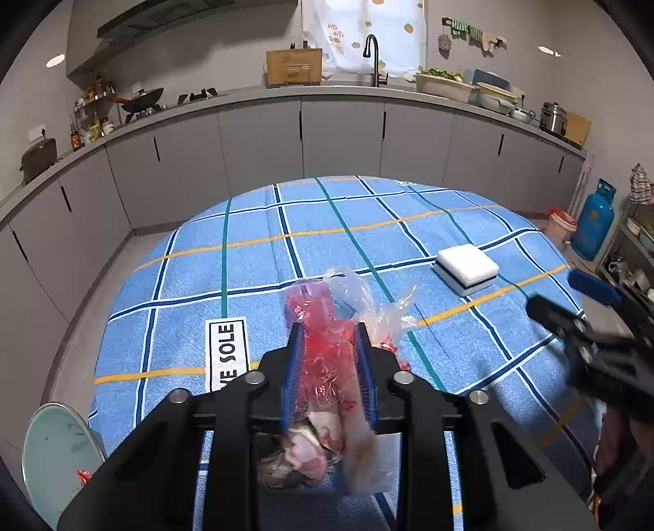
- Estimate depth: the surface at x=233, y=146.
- Approximately 1149 mm.
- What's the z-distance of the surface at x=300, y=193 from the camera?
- Approximately 392 mm.
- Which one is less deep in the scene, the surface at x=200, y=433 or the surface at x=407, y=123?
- The surface at x=200, y=433.
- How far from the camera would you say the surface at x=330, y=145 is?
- Approximately 1204 mm.
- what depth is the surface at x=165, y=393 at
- Approximately 147 mm.
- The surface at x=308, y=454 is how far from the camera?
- Approximately 106 mm.
